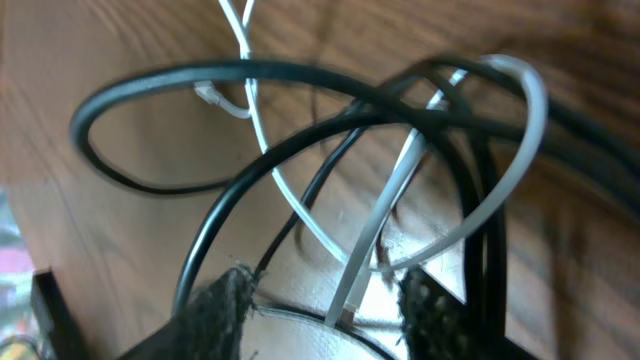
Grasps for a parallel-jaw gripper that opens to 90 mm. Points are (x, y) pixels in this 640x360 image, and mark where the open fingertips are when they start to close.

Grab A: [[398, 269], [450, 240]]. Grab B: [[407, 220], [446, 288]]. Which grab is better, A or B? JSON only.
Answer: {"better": "B", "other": "too_narrow"}

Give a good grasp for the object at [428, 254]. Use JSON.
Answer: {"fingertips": [[405, 226], [441, 285]]}

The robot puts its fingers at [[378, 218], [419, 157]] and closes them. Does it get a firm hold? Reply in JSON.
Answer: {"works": false, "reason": "too_narrow"}

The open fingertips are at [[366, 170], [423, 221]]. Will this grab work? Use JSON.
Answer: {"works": true}

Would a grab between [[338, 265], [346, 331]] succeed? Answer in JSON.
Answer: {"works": false, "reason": "slips"}

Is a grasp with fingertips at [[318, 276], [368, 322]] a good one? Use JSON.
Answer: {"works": true}

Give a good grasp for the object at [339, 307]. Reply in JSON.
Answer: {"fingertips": [[321, 279], [363, 321]]}

